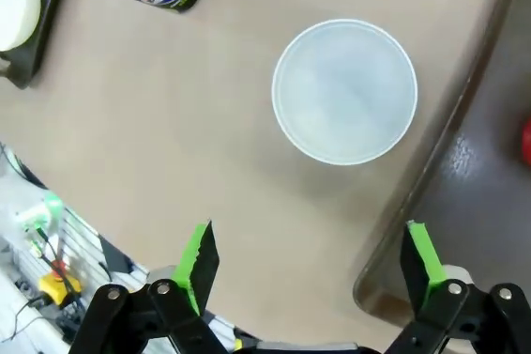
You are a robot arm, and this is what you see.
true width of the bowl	112 mm
